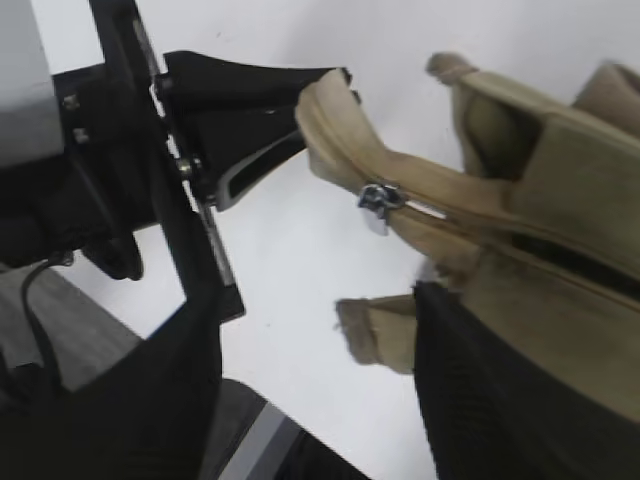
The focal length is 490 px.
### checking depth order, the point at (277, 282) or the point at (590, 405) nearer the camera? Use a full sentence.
Between the point at (277, 282) and the point at (590, 405), the one more in the foreground is the point at (590, 405).

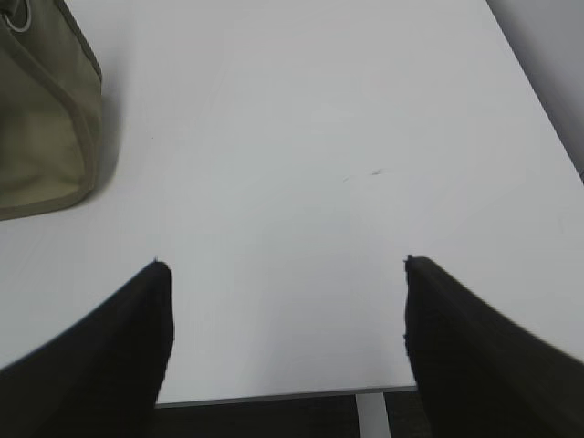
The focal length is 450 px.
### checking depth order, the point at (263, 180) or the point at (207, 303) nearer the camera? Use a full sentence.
Between the point at (263, 180) and the point at (207, 303), the one more in the foreground is the point at (207, 303).

